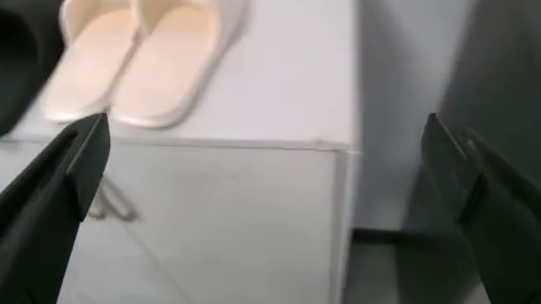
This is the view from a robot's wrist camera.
Let me know the depth of point <485, 8>. A rough figure will do.
20 in.
How much distance separates the camera from point <19, 9>? A rough figure will do.
17 in.
What's the camera depth reading for point <509, 57>? A rough figure will do.
17 in.
which is nearer, point <232, 16> or point <368, 68>
Point <232, 16>.
Give me the depth of point <485, 108>. A rough figure will do.
19 in.
Using depth, how far is point <62, 30> from point <368, 68>? A rough figure will do.
16 in.
